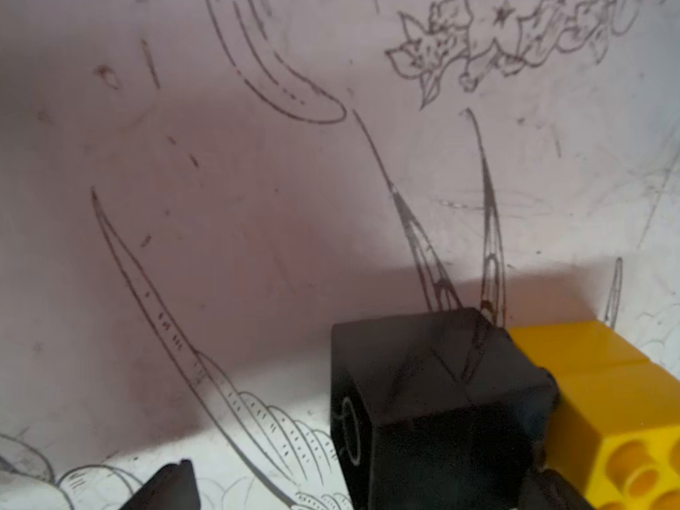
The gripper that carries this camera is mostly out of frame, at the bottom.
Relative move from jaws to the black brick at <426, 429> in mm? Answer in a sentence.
Getting the fingertips onto the black brick at <426, 429> requires moving 12 millimeters to the right, 22 millimeters up and 4 millimeters back.
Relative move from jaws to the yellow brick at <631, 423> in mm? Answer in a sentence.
Getting the fingertips onto the yellow brick at <631, 423> requires moving 55 millimeters to the right, 16 millimeters up and 3 millimeters forward.
